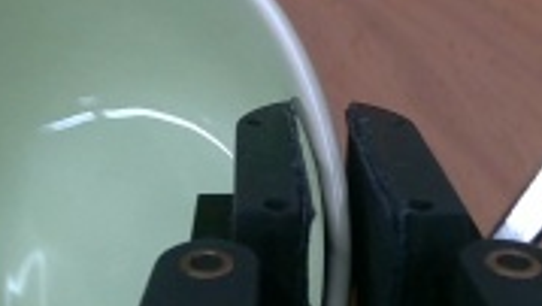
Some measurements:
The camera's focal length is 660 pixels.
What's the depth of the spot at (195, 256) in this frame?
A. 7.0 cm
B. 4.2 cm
A
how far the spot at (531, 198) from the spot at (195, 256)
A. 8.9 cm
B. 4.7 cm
A
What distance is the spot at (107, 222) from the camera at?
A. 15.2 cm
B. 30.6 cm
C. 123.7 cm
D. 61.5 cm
A
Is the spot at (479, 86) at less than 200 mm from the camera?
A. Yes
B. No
A
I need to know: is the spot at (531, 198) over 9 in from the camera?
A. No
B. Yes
A
